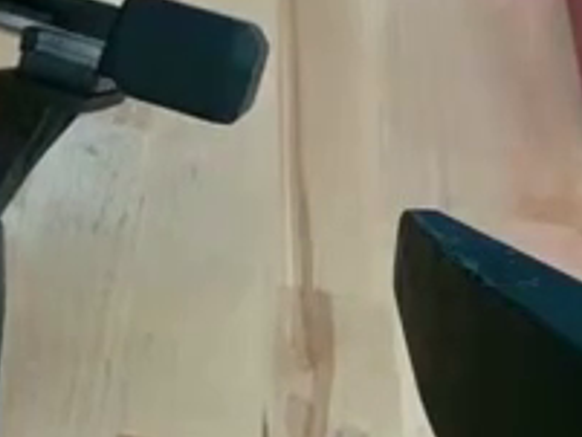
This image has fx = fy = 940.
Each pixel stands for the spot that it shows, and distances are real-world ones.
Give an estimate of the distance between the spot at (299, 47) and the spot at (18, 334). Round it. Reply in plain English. The spot at (299, 47) and the spot at (18, 334) sit about 7 in from each other.
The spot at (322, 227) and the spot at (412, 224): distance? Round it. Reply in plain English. The 3D distance between the spot at (322, 227) and the spot at (412, 224) comes to 10 in.
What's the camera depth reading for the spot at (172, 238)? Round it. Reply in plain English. In this image, the depth of the spot at (172, 238) is roughly 13 in.
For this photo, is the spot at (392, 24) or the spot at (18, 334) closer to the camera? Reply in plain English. Of the spot at (392, 24) and the spot at (18, 334), the one in front from the camera's view is the spot at (18, 334).
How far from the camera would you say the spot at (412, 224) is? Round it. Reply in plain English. The range from the camera to the spot at (412, 224) is 4 in.
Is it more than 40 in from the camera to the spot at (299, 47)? No.
